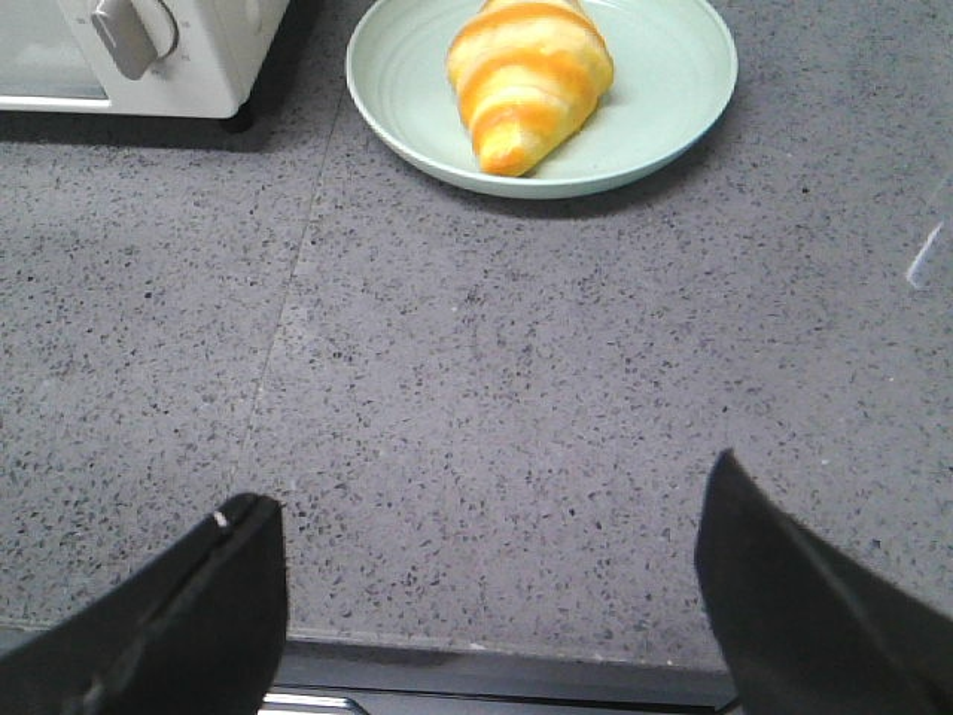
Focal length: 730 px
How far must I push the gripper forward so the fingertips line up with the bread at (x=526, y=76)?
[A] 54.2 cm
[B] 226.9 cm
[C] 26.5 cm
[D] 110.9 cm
[C]
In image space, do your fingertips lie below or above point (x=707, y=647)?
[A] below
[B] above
[B]
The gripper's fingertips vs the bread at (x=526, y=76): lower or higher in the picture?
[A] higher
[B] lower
[B]
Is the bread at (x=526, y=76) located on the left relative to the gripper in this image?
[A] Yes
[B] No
[B]
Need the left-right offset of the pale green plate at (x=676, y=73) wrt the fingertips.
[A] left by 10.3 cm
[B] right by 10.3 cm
[B]
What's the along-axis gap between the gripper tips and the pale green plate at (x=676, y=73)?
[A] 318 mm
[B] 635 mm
[A]
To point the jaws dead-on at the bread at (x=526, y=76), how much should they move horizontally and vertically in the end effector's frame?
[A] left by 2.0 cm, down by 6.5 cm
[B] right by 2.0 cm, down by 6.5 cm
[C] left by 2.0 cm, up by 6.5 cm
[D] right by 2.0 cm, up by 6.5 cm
[D]
